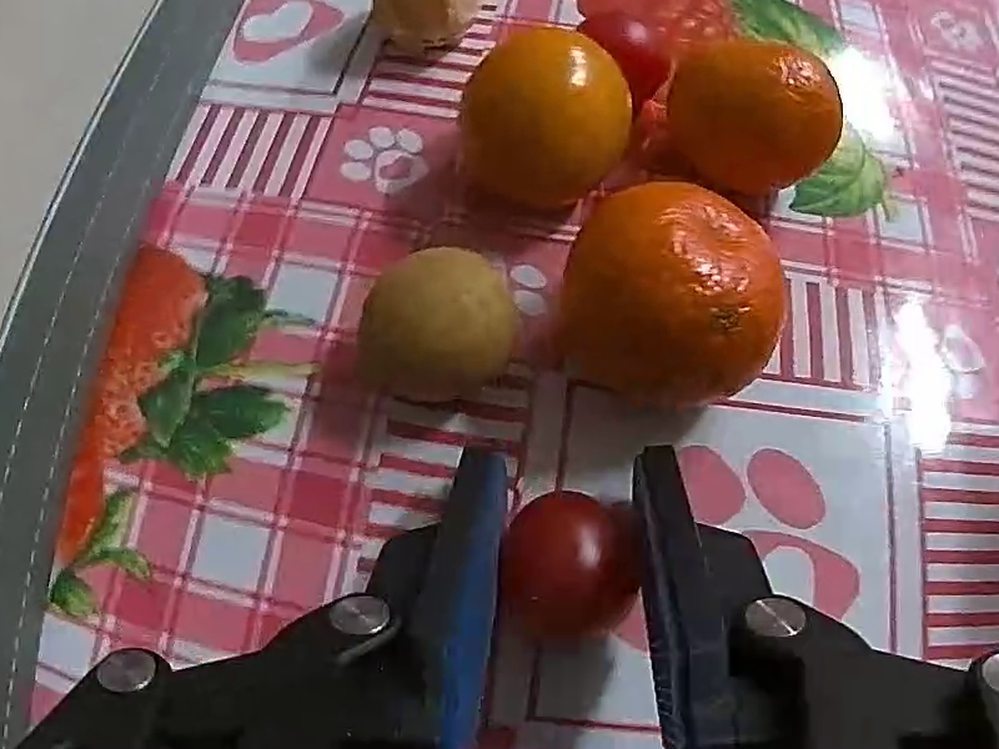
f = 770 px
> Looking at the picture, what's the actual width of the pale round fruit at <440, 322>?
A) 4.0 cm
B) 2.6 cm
B
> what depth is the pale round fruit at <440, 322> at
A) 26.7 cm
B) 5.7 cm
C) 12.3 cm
C
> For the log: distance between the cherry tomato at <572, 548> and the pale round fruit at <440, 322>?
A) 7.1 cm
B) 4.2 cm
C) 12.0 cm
B
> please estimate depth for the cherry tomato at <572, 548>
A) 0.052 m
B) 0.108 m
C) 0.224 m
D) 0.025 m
B
